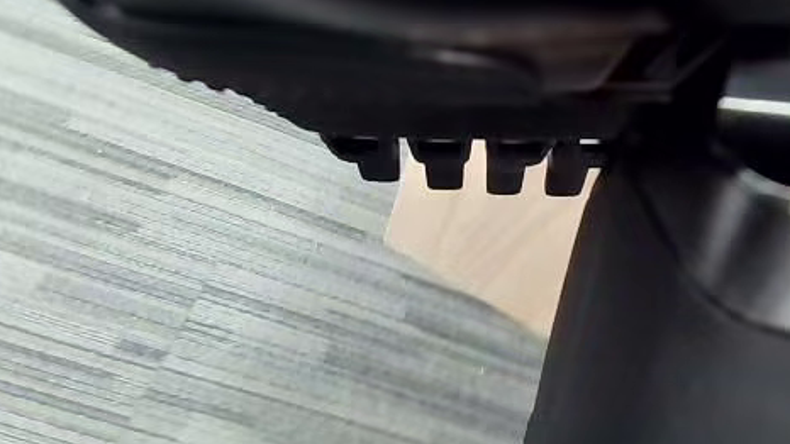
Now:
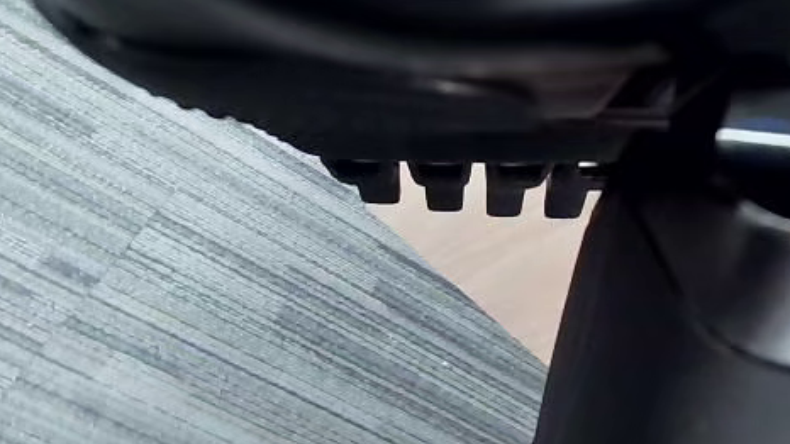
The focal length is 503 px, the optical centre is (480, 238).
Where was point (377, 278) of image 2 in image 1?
[406, 306]
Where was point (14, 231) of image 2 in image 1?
[87, 324]
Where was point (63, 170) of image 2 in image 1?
[119, 264]
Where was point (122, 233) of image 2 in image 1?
[179, 308]
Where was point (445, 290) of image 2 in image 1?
[469, 305]
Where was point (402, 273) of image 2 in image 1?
[428, 297]
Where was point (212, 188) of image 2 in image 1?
[248, 255]
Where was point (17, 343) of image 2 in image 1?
[107, 420]
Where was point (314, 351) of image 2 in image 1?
[363, 381]
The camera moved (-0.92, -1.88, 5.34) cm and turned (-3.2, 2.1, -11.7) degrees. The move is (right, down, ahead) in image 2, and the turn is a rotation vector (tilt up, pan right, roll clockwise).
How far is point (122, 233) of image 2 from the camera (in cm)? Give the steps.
In image 1: (179, 308)
Lens distortion: small
With the camera's turn undone = (179, 308) rotated by (3.2, -2.1, 11.7) degrees = (149, 216)
Shift in x = 149 - 122 = 27 px
Pixels from centre = 149 - 480 = -331 px
Depth = (focal length * move right - pixels from centre * move ahead) / shift = (503 * (-0.92) - (-331) * 5.34) / 27 = (-462.76 - (-1767.54)) / 27 = 1304.78 / 27 = 48.3 cm
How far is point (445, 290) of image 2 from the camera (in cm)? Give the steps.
In image 1: (469, 305)
Lens distortion: small
With the camera's turn undone = (469, 305) rotated by (3.2, -2.1, 11.7) degrees = (440, 271)
Shift in y = 271 - 290 = -19 px
Pixels from centre = 271 - 238 = 33 px
Depth = (focal length * move down - pixels from centre * move ahead) / shift = (503 * (-1.88) - 33 * 5.34) / (-19) = (-945.64 - 176.22) / (-19) = -1121.86 / (-19) = 59.0 cm
